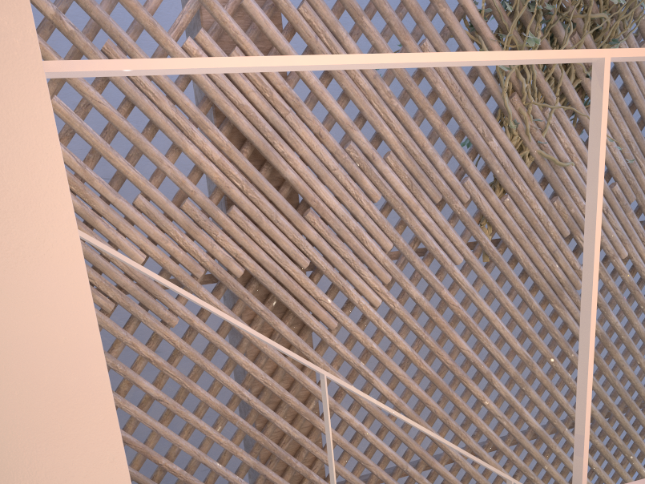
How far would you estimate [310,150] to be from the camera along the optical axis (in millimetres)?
2207

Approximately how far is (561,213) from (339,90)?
158 cm

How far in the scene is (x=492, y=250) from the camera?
254 centimetres

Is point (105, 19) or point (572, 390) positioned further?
point (572, 390)

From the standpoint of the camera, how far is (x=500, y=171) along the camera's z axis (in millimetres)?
2567

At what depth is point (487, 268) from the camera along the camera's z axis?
2615 millimetres

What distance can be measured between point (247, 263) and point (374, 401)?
0.67 metres

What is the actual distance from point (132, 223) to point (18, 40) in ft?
4.95

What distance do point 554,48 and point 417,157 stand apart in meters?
0.68

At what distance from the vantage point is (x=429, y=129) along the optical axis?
163 inches

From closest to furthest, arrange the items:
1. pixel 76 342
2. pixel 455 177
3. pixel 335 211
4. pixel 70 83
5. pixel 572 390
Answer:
pixel 76 342 < pixel 70 83 < pixel 335 211 < pixel 455 177 < pixel 572 390

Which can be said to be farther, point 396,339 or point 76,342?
point 396,339

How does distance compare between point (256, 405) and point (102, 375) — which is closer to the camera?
point (102, 375)

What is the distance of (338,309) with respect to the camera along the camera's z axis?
2.22 metres

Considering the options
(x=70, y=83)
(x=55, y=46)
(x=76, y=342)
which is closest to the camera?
(x=76, y=342)

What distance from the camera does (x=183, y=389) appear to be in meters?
2.00

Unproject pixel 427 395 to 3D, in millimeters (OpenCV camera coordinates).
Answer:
(383, 517, 2388)

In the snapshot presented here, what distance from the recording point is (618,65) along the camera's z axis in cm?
286

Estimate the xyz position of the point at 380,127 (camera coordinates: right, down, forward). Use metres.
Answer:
(0.17, -0.32, 2.33)

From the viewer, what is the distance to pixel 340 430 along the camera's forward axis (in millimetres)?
2265

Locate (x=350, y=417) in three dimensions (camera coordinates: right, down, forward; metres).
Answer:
(0.10, 0.56, 2.22)

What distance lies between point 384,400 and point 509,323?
634mm

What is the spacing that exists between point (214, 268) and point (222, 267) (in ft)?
0.70
